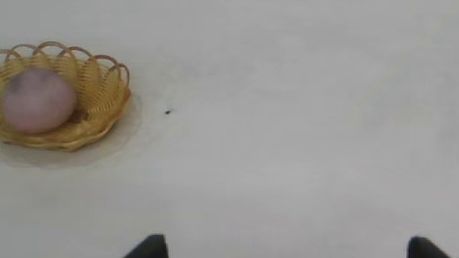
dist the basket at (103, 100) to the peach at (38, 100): 52 millimetres
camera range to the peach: 395 millimetres
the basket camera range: 429 millimetres
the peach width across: 56 millimetres
